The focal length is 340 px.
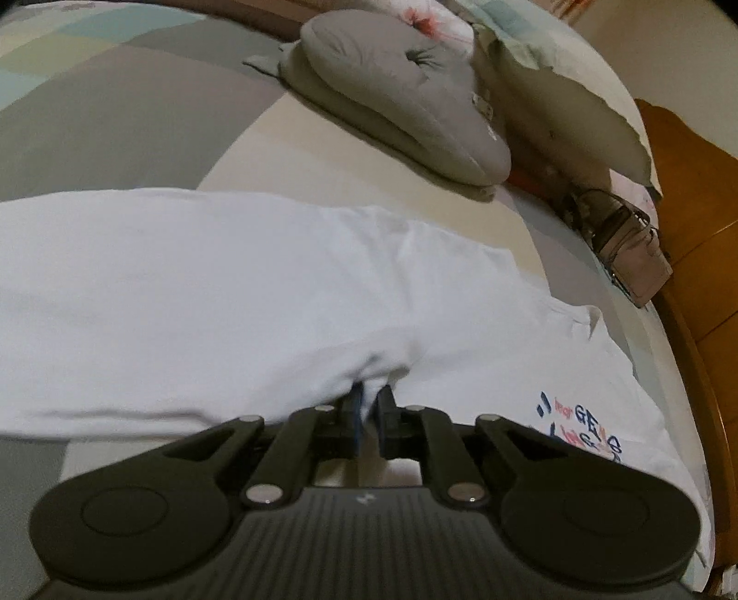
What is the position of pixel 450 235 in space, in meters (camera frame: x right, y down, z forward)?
(0.071, -0.063, 0.279)

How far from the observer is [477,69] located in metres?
0.446

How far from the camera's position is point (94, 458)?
0.087 m

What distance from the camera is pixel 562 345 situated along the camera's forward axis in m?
0.292

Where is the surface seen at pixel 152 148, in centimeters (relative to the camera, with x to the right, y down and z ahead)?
(-14.3, -10.8, 17.9)

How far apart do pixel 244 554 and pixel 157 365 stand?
3.69 inches

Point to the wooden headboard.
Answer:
[692, 230]

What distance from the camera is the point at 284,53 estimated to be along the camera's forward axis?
309mm

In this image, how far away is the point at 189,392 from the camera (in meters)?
0.115

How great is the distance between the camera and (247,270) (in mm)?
160

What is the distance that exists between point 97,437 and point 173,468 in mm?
63

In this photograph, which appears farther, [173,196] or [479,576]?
[173,196]

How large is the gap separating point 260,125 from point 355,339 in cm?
20.6

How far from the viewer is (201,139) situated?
0.678ft

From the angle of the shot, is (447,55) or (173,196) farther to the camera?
(447,55)

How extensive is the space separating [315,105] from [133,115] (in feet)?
0.640

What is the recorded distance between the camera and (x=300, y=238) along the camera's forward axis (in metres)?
0.190

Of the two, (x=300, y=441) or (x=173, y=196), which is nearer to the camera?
(x=300, y=441)
